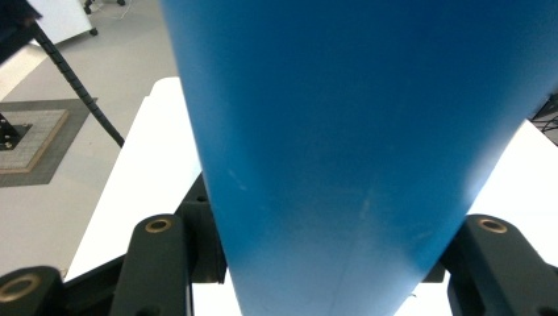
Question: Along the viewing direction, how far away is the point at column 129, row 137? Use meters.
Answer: 0.380

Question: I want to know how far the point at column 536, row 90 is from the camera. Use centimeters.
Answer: 3.7

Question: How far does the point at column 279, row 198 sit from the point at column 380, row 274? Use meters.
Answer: 0.033

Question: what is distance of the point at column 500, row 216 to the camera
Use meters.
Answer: 0.299

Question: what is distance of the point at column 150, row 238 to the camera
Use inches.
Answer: 2.6

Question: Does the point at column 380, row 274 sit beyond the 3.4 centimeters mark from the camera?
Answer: Yes

